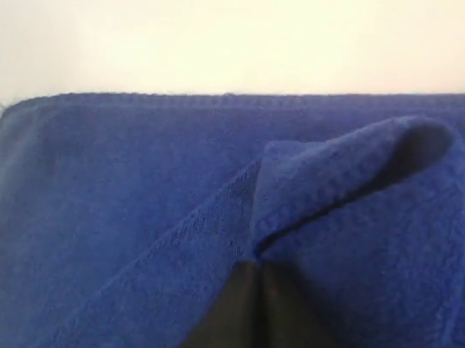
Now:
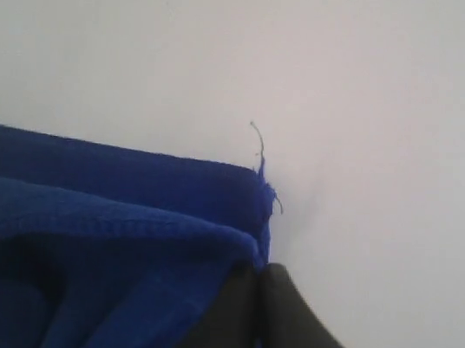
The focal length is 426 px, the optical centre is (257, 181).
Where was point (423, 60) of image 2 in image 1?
out of view
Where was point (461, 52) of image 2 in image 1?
out of view
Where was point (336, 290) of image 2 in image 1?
out of view
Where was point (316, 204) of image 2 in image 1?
out of view
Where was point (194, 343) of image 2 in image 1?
on the gripper
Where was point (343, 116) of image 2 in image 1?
out of view
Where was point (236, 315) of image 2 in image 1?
on the gripper
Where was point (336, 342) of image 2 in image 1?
on the gripper
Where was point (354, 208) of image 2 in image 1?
out of view
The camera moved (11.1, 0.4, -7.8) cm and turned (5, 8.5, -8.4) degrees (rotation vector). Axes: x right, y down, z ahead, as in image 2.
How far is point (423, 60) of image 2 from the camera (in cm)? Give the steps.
In image 1: out of view, so can't triangulate
Depth ≈ 24.8 cm
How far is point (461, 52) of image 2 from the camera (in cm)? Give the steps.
In image 1: out of view, so can't triangulate
Depth ≈ 24.8 cm
